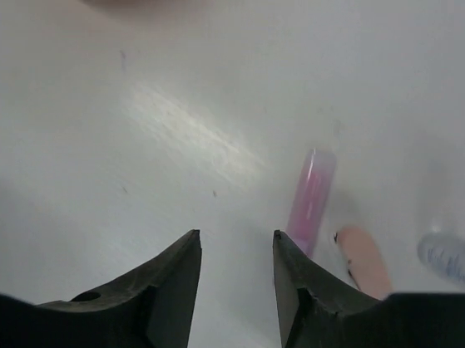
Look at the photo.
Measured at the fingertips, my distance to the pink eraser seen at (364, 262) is 12.4 centimeters.
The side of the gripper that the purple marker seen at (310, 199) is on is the right.
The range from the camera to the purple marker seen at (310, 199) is 26.7 centimeters.
